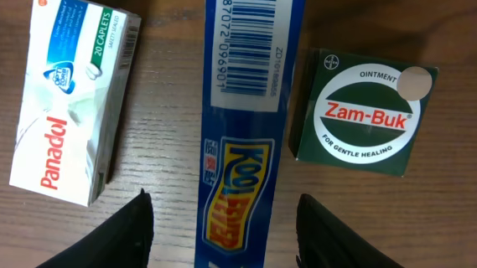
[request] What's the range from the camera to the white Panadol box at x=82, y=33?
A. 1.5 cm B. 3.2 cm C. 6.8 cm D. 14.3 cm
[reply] D
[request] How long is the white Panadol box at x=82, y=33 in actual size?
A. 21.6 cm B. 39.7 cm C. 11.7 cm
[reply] C
